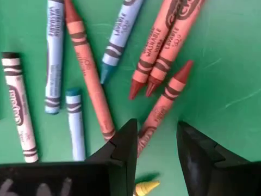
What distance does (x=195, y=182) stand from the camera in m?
0.074

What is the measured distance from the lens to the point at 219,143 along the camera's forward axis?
10.3 centimetres

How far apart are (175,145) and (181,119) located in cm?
1.9

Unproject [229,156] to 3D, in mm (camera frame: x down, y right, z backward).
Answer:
(21, 36, -61)

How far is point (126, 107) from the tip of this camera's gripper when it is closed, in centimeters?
2.4

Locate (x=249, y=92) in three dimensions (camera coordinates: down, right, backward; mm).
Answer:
(-3, 63, -89)

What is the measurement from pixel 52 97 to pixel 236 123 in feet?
0.365

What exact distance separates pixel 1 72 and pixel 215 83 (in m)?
0.136

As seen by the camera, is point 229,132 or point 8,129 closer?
point 229,132

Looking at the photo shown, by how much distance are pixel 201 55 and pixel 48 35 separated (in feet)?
0.274

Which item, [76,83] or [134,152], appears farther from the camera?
[76,83]

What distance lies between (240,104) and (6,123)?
0.161 m

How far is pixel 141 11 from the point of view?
90 mm

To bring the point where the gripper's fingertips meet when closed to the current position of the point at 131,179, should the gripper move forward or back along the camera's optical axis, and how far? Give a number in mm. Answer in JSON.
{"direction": "back", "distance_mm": 26}

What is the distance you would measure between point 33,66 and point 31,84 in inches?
0.49

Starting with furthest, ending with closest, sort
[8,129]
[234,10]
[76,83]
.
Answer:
1. [8,129]
2. [76,83]
3. [234,10]

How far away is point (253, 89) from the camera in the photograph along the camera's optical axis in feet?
0.289

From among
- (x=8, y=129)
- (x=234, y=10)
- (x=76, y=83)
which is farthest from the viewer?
(x=8, y=129)

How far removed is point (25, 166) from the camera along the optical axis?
3.8cm

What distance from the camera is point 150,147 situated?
0.115 meters

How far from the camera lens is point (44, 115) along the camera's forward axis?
12.7 centimetres

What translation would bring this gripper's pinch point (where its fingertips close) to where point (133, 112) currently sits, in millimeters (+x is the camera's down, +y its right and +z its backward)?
(-10, -15, -2)

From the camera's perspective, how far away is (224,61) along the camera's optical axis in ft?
0.286

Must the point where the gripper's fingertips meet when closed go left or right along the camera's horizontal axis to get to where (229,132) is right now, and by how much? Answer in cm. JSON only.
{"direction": "right", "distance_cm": 4.0}

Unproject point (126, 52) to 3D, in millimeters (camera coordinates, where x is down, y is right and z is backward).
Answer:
(-26, -2, -98)

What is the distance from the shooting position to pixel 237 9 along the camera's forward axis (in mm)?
79

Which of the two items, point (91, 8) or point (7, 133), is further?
point (7, 133)
